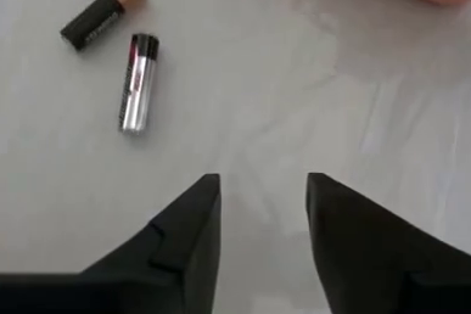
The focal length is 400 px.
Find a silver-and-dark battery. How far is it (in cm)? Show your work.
Pixel: (144, 46)
Endpoints: (130, 133), (146, 34)
Size in the image = sqrt((146 - 130)^2 + (133 - 34)^2) = 100 px
Real size: about 4.9 cm
Depth = focal length * real size / size in the image = 400 * 4.9 / 100 = 19.6 cm
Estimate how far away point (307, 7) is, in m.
0.208
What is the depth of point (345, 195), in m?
0.089
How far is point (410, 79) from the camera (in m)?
0.200
